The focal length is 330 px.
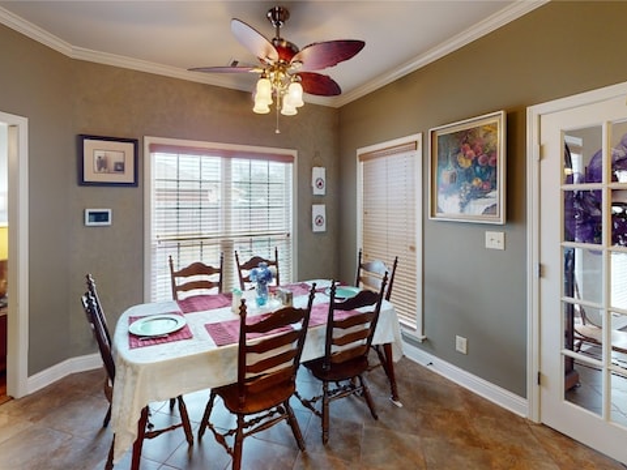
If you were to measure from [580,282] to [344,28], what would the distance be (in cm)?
232

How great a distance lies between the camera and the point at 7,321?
2439 mm

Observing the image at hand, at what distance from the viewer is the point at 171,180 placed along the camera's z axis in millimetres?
3166

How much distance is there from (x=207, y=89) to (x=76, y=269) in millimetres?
2109

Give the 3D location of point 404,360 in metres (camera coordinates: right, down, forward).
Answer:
(0.84, 1.19, 3.27)

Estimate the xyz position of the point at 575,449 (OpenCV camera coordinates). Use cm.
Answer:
(153, 127, 214)

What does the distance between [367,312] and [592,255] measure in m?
1.36

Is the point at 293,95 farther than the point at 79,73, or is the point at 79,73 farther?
the point at 79,73

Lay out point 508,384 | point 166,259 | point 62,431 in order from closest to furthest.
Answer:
1. point 62,431
2. point 508,384
3. point 166,259

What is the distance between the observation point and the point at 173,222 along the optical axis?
10.5 feet

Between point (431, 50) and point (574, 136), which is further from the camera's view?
point (431, 50)

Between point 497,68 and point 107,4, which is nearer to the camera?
point 107,4

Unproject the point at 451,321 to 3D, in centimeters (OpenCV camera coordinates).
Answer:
(114, 73, 295)

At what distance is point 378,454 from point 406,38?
9.66 feet

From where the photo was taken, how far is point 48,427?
2.01 m

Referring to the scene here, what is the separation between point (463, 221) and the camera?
2.79 m

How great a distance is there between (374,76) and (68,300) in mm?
3552

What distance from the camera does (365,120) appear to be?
12.4 ft

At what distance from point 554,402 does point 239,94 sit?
12.0 feet

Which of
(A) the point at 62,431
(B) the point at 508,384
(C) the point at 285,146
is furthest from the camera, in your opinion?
(C) the point at 285,146

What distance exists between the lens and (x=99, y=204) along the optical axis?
9.22 feet

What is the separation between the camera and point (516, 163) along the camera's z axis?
2475mm

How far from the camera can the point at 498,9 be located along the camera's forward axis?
2406 mm
